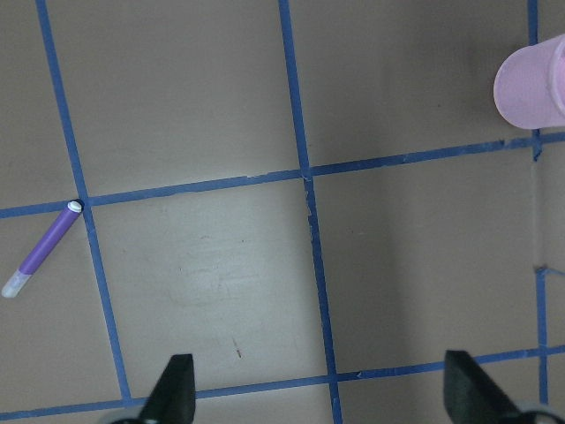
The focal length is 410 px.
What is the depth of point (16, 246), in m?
0.45
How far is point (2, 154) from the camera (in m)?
0.43
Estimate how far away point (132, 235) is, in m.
0.45
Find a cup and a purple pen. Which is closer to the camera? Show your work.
Cup: at (534, 85), depth: about 34.6 cm
Purple pen: at (44, 251), depth: about 43.8 cm
Compare the depths: 34.6 < 43.8
Closer: cup
